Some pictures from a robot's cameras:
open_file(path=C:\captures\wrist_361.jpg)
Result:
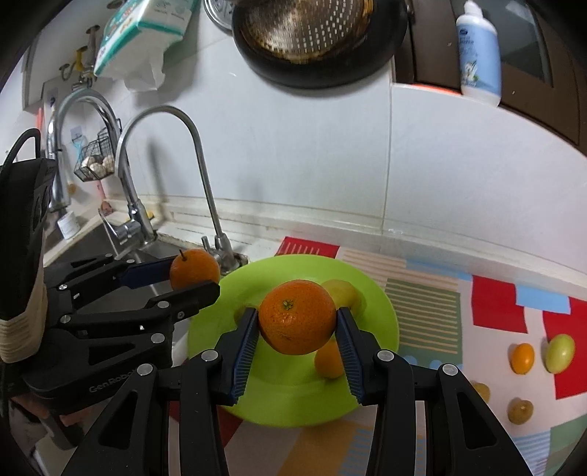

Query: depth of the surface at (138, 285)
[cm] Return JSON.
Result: {"result_cm": 14.0}
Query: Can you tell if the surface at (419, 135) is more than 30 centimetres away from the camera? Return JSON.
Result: {"result": false}
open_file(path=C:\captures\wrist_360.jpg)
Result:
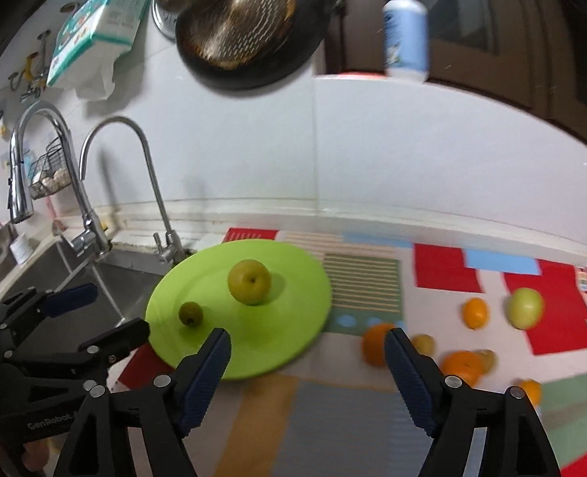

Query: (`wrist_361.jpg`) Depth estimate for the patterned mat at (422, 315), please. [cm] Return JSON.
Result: {"result_cm": 22.9}
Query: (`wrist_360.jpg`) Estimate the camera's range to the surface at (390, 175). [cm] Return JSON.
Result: {"result_cm": 32.3}
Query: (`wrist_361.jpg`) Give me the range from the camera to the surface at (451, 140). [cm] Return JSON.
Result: {"result_cm": 19.9}
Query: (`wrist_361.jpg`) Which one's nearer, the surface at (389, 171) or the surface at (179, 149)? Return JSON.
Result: {"result": "surface at (389, 171)"}
